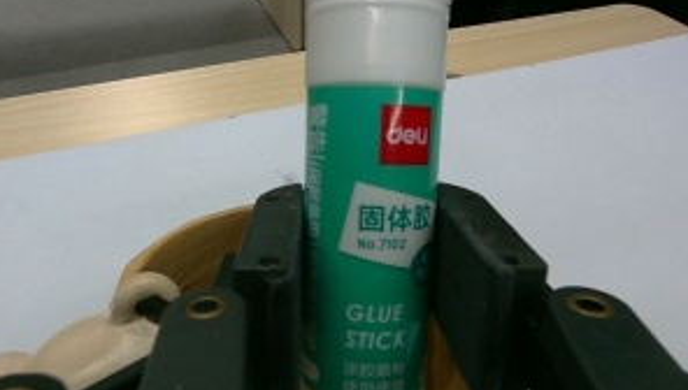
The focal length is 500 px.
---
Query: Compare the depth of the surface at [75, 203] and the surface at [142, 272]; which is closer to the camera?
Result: The surface at [142, 272]
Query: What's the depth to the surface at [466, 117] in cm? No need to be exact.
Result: 29 centimetres
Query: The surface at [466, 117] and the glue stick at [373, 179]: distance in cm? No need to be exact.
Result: 23 centimetres
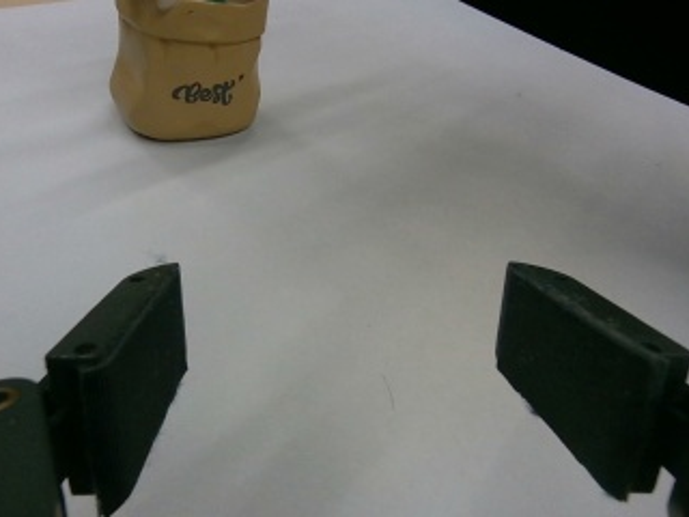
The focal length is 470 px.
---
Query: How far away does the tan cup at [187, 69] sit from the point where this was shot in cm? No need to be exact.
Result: 23 centimetres
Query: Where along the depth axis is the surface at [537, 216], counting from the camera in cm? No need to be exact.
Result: 29 centimetres
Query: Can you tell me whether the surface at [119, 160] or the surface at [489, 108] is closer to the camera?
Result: The surface at [119, 160]
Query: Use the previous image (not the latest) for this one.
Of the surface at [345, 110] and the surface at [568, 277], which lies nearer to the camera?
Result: The surface at [345, 110]
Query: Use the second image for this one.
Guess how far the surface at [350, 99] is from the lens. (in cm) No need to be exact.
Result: 34 centimetres
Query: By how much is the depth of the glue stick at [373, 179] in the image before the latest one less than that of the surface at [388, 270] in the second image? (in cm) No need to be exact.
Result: 15 centimetres
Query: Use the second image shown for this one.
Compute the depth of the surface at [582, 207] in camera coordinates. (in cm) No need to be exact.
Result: 31 centimetres
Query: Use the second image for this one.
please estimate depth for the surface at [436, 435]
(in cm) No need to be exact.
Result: 17 centimetres
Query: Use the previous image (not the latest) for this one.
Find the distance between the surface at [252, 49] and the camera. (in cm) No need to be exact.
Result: 166 centimetres
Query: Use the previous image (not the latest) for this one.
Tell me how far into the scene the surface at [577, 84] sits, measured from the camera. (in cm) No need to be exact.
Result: 32 centimetres
